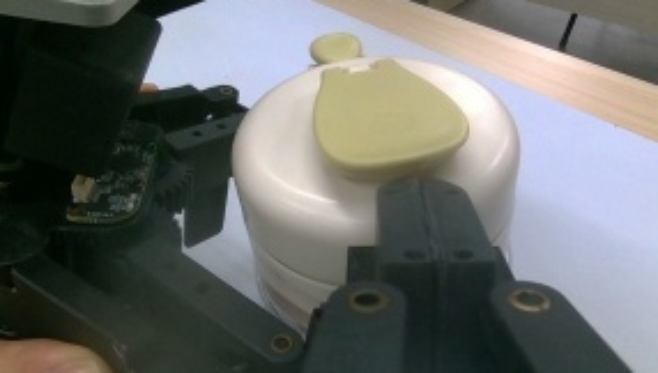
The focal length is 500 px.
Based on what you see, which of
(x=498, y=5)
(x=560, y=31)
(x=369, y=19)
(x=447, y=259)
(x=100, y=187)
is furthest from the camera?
(x=498, y=5)

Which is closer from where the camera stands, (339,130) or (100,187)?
(339,130)

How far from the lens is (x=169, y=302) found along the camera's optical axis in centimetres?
11.3

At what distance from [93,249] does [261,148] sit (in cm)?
4.5

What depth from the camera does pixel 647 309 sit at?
0.205 m

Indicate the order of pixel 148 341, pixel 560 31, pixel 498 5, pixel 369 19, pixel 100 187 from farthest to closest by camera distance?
pixel 498 5 → pixel 560 31 → pixel 369 19 → pixel 100 187 → pixel 148 341

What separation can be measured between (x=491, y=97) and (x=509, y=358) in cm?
8.9

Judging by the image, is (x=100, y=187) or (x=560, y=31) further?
(x=560, y=31)

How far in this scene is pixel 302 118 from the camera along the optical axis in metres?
0.125

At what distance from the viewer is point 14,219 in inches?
4.57

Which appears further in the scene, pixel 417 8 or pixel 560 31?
pixel 560 31

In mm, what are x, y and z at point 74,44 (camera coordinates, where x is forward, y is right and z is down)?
(104, -50, -28)

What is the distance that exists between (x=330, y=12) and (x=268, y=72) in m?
0.111

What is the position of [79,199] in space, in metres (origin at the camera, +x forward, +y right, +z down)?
(0.121, -0.058, 0.003)

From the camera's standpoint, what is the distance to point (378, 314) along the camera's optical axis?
65mm

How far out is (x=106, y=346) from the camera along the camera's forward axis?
3.87 inches

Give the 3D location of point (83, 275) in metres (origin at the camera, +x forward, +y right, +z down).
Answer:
(0.121, -0.057, 0.021)

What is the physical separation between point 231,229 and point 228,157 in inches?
3.90

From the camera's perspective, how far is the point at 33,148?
10.9 centimetres

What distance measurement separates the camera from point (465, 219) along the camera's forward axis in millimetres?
84

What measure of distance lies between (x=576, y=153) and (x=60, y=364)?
0.277 m

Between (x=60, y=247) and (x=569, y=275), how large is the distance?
0.668 feet

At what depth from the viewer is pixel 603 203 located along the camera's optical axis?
0.831 ft
